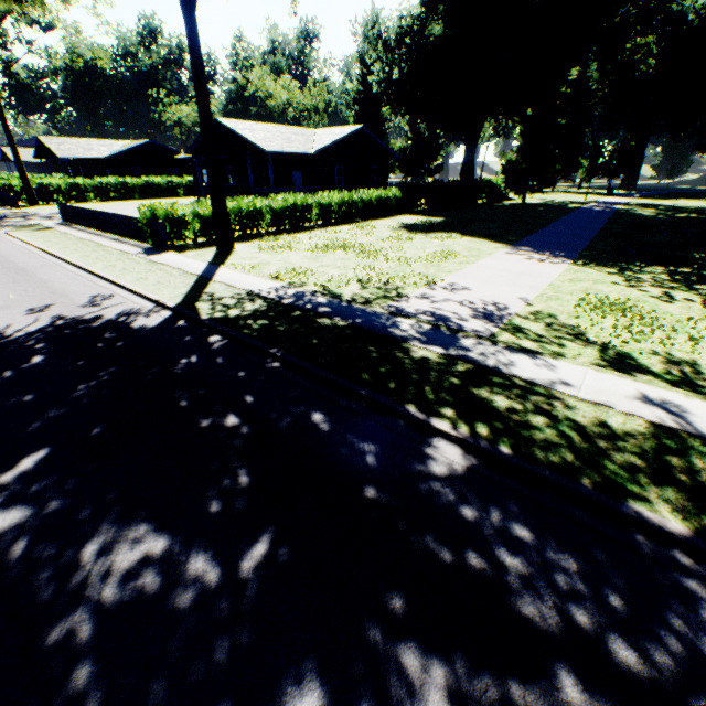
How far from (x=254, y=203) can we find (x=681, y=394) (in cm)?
1964

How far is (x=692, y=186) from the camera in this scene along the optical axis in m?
79.4

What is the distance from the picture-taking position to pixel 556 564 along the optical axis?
3.40 metres

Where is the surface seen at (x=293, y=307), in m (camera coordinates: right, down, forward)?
(-1.57, -1.22, 9.38)

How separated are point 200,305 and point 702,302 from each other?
14.1 metres

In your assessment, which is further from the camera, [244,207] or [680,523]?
[244,207]

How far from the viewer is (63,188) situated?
3822 centimetres

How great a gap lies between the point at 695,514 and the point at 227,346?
759 centimetres

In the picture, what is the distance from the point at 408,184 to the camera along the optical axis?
99.2 feet

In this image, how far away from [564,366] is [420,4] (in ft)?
101

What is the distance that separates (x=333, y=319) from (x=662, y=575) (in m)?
6.95

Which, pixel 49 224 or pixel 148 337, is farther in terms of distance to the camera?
pixel 49 224

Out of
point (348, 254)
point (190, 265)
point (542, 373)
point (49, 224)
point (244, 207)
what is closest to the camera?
point (542, 373)

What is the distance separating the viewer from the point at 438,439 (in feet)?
16.3

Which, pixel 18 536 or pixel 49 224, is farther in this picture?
pixel 49 224

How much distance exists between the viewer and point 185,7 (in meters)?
12.9

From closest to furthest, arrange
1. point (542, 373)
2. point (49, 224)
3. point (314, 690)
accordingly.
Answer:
point (314, 690)
point (542, 373)
point (49, 224)

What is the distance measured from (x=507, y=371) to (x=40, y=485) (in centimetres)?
703

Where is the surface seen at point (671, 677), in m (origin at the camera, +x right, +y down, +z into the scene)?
(2.38, 2.42, 2.63)

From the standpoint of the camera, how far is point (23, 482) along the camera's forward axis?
13.9 feet

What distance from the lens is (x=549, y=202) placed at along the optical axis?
1612 inches

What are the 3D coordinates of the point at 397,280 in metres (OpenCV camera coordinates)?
(1.52, -2.46, 12.00)

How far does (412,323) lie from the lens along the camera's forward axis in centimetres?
841
